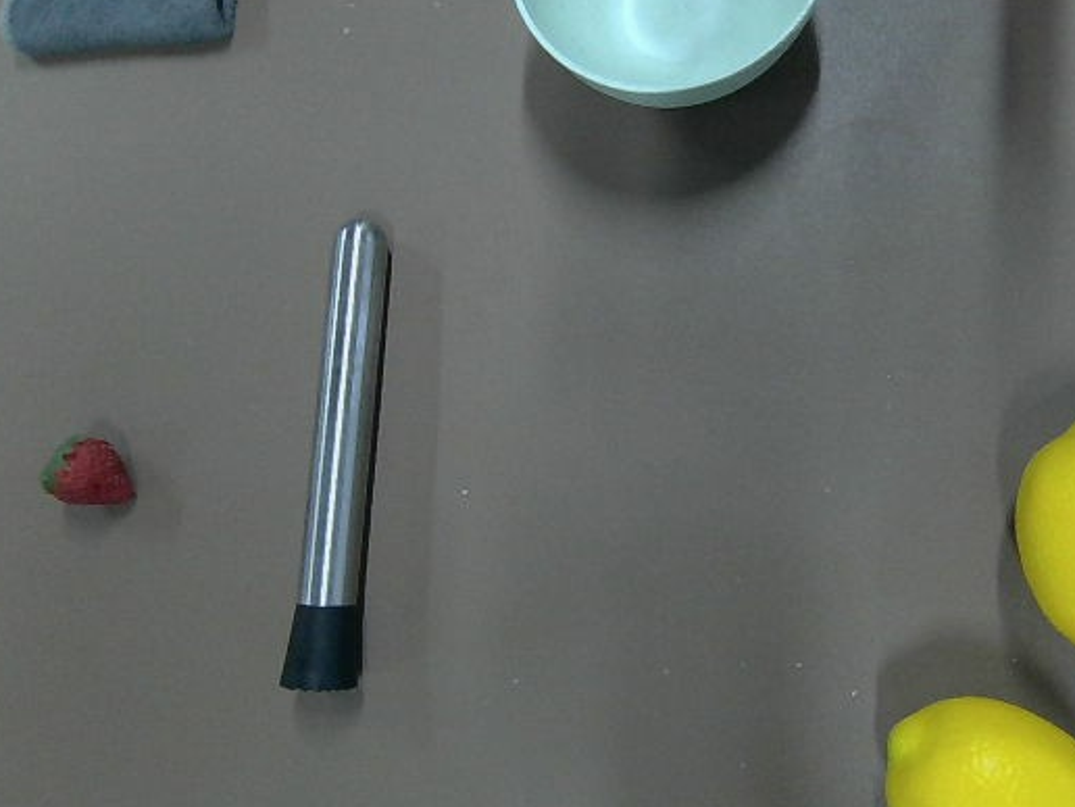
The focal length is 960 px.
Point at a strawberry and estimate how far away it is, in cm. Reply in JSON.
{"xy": [84, 472], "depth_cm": 43.2}
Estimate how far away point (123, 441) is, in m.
0.46
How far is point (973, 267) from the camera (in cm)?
40.6
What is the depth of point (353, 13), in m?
0.47
